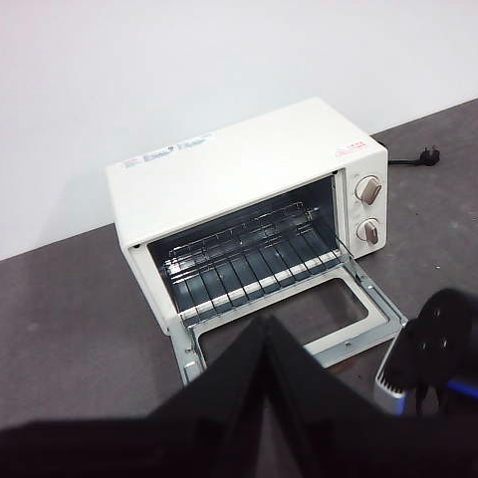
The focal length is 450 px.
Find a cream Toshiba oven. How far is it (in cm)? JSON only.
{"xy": [213, 208], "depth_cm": 55.6}
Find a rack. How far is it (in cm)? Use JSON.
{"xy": [282, 246], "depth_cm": 73.9}
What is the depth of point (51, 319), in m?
0.752
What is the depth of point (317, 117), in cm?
68.7
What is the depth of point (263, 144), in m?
0.652
